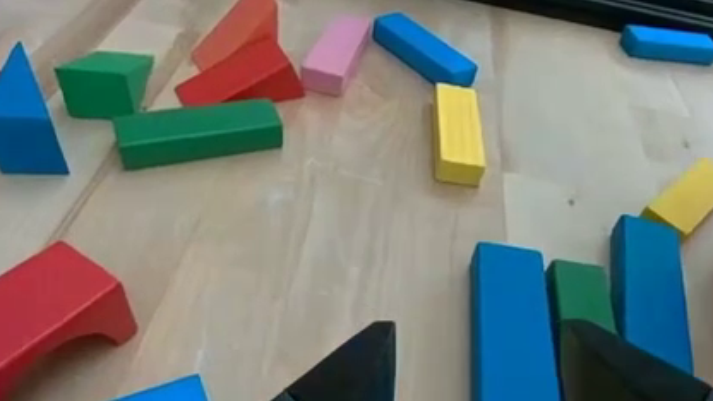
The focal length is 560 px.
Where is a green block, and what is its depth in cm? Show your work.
Location: (185, 134)
Endpoints: (118, 143), (279, 120)
Size in pixels = √((279 - 118)² + (143 - 120)²) = 163 px
Real size ≈ 7.2 cm
Depth = focal length · real size / size in pixels = 560 · 7.2 / 163 = 24.7 cm
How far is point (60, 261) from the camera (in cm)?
18.0
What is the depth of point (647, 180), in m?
0.323
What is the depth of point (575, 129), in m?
0.346
